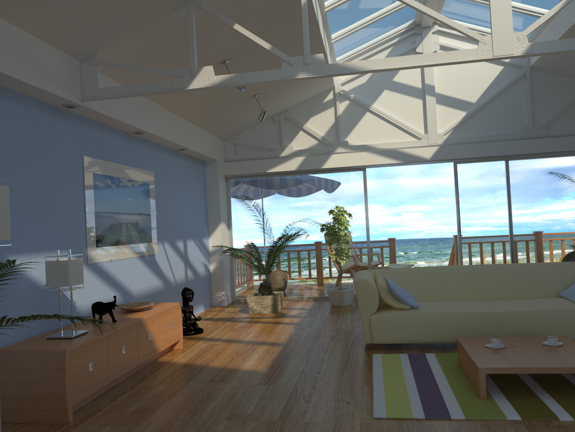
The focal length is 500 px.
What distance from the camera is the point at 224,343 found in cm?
501

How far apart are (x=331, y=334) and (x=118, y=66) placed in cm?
326

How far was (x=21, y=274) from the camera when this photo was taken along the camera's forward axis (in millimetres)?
3481

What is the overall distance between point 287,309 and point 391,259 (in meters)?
3.22

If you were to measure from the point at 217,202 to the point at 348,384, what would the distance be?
4483 mm

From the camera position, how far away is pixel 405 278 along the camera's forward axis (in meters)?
5.03

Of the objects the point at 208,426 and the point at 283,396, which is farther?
the point at 283,396

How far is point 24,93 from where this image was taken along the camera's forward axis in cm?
358

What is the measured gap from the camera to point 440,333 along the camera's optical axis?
4.29 m

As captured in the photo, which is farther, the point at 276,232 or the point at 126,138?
the point at 276,232

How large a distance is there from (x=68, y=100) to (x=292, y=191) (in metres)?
4.33

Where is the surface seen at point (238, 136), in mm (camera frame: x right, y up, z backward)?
(-780, 1261, -7901)

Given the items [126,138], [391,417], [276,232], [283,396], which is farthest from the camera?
[276,232]

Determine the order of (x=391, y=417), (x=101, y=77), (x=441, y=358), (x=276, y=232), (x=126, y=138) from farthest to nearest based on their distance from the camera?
(x=276, y=232) > (x=126, y=138) > (x=101, y=77) > (x=441, y=358) > (x=391, y=417)

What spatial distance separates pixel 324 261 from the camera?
7.67 meters

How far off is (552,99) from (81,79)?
632cm

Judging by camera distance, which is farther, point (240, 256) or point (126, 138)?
point (240, 256)

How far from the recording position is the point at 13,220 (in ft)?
11.3

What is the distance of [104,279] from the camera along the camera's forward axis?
4.56 meters

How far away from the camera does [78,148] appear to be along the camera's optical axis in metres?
4.26

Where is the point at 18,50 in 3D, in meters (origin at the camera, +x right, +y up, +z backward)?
(-1.78, 1.09, -3.29)

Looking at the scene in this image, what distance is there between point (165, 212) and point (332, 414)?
12.1 ft

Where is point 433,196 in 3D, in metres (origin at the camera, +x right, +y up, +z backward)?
(4.01, 0.53, -13.72)
